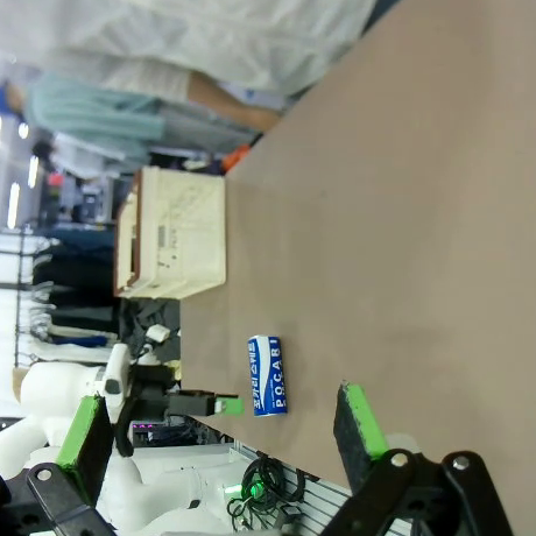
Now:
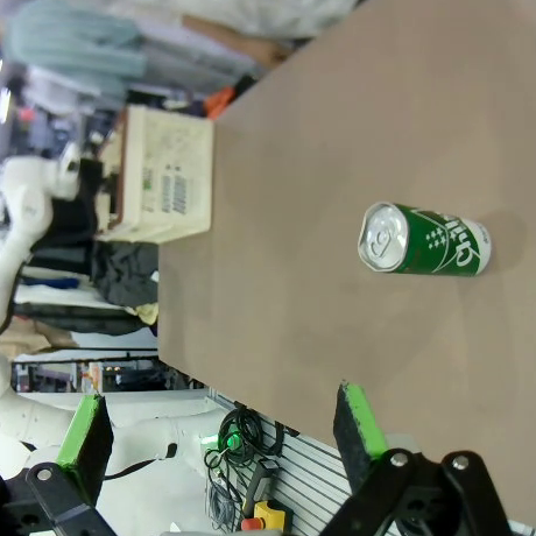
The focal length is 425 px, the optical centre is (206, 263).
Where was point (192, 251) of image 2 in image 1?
[211, 304]
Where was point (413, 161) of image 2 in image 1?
[399, 197]
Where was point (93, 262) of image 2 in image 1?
[121, 321]
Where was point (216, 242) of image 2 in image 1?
[232, 295]
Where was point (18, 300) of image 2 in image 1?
[46, 357]
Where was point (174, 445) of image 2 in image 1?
[197, 499]
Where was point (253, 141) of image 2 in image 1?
[260, 194]
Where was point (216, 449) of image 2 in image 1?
[239, 498]
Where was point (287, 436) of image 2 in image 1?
[308, 482]
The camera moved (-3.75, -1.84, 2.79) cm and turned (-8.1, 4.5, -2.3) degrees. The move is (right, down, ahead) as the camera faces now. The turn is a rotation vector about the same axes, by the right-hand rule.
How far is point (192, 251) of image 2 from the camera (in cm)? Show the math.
In image 1: (211, 304)
Lens distortion: small
Corrected for the turn = (211, 304) rotated by (8.1, -4.5, 2.3) degrees = (177, 243)
Shift in x = 177 - 192 = -15 px
Pixels from centre = 177 - 206 = -29 px
Depth = (focal length × move right - pixels from centre × move ahead) / shift = (425 × (-3.75) - (-29) × 2.79) / (-15) = (-1593.75 - (-80.91)) / (-15) = -1512.84 / (-15) = 100.9 cm
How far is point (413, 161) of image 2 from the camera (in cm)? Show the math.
In image 1: (399, 197)
Lens distortion: too large to triangulate
Depth by eye ≈ 42.2 cm
